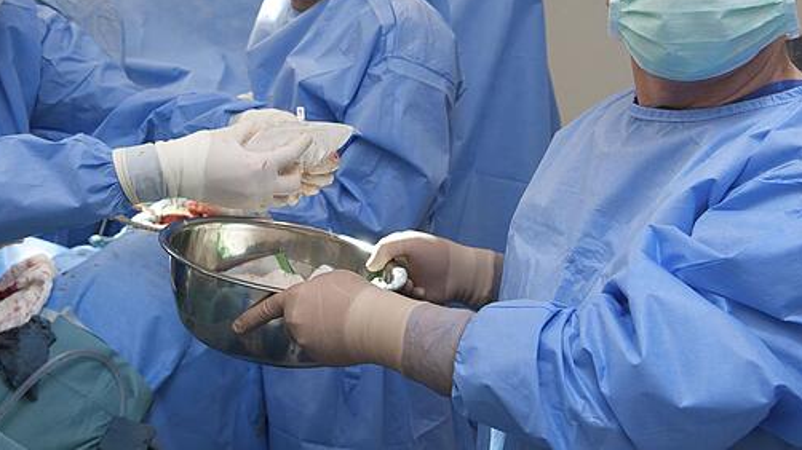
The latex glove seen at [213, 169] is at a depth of 1646 mm.
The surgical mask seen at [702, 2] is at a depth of 1351 mm.
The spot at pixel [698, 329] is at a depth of 1210 mm.
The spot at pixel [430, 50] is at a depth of 2137 mm.
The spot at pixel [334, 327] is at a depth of 1438 mm.
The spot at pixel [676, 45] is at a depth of 1372 mm.
